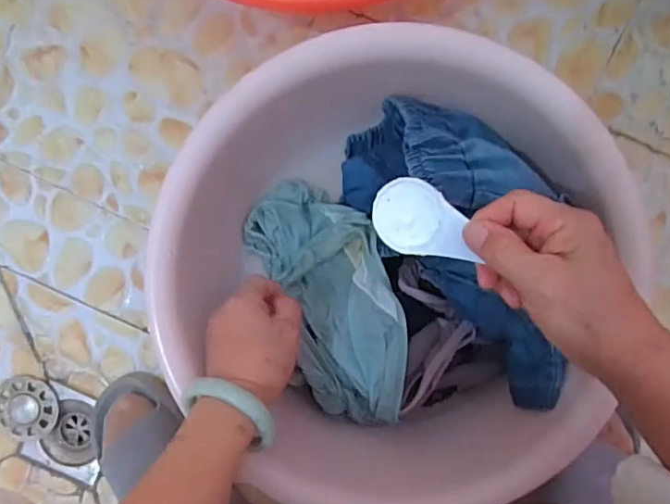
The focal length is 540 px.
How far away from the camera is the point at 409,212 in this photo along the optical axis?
0.365 m

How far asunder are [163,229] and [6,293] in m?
0.295

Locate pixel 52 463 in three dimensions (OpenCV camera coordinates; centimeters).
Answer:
(-33.2, 24.9, 60.7)

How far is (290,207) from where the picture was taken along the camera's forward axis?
54.4 cm

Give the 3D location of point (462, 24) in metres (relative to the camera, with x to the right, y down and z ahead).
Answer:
(0.131, -0.232, 0.576)

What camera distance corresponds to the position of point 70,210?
0.601 m

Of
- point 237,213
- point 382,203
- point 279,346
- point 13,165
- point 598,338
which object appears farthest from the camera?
point 13,165

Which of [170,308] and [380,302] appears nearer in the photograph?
[170,308]

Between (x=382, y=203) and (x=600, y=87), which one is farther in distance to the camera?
(x=600, y=87)

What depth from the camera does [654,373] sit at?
0.932ft

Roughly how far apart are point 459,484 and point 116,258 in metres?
0.429

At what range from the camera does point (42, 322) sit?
0.606m

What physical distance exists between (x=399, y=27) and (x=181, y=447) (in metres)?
0.366

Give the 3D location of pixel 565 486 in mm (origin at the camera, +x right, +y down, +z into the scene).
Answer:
(216, 220, 483)

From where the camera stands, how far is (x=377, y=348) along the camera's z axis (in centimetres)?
49.0

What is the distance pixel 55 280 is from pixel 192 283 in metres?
0.241

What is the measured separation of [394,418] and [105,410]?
1.068 ft

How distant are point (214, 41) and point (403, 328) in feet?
1.194

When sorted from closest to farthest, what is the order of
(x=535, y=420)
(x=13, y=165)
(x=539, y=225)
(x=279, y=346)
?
(x=539, y=225) → (x=279, y=346) → (x=535, y=420) → (x=13, y=165)

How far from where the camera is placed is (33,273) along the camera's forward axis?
60.5 cm

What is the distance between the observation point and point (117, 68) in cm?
59.5

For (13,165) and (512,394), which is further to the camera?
(13,165)

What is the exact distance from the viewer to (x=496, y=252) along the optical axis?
31.9cm
